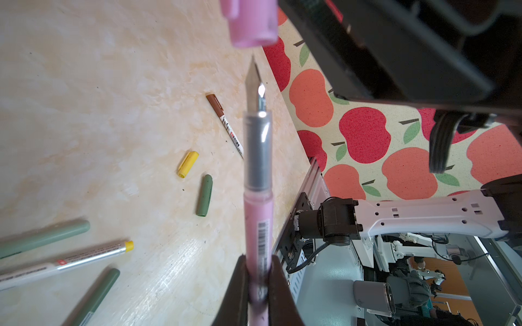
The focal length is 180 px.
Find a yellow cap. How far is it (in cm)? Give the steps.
Position in the image: (191, 157)
Opposite edges: (179, 176), (195, 151)
Span in pixels = √((195 - 179)² + (176 - 151)²) = 30 px
Actual span ≈ 4.1 cm
Depth = focal length · actual span / span in pixels = 180 · 4.1 / 30 = 24.6 cm
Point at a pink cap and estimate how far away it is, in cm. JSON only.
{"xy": [256, 15], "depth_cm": 4.4}
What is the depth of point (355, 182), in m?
0.68
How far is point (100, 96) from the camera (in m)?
0.20
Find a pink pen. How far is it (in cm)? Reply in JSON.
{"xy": [258, 197], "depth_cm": 6.5}
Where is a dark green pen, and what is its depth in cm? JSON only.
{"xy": [87, 310], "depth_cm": 15.4}
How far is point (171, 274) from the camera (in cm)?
21.8
